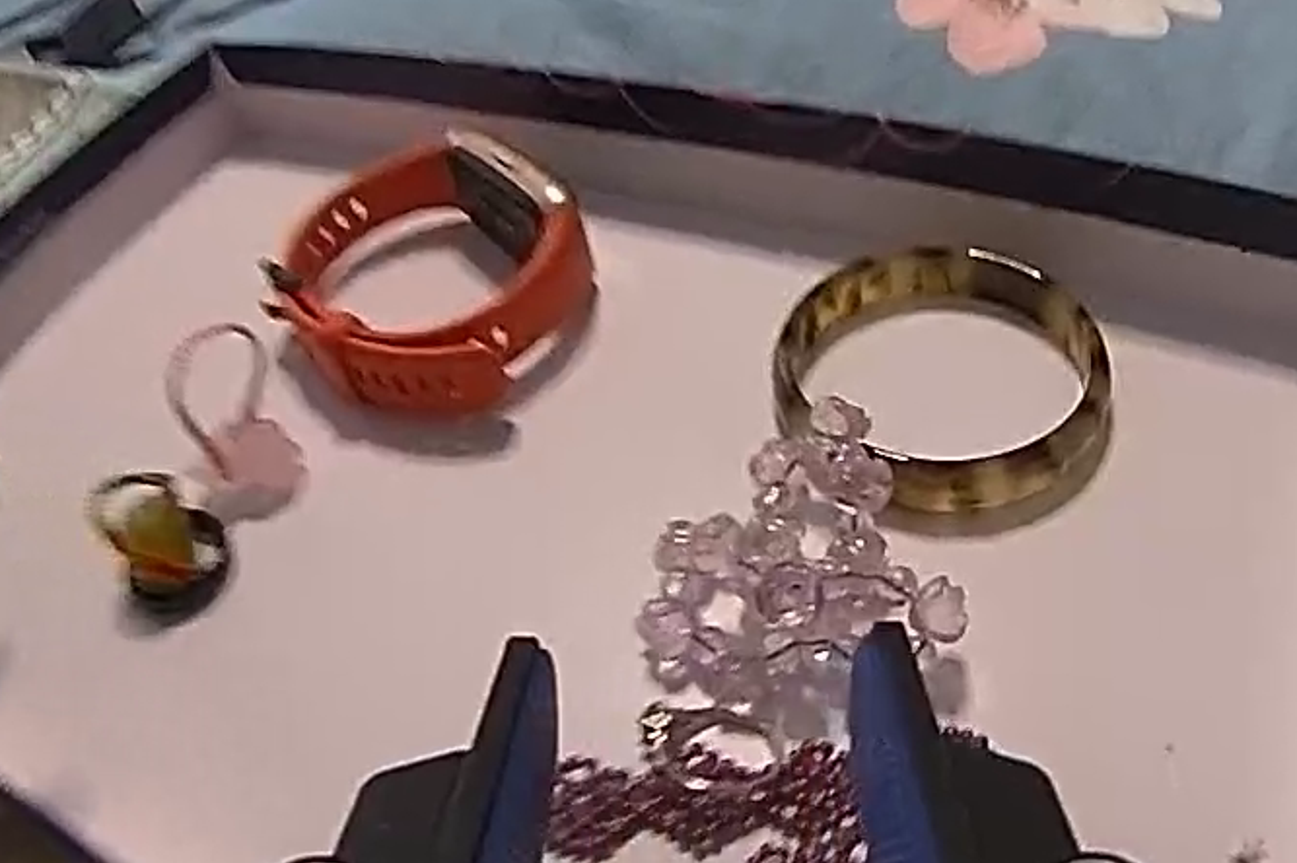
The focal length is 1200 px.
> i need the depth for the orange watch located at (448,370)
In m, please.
about 0.218 m
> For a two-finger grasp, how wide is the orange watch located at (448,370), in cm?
about 6.0 cm
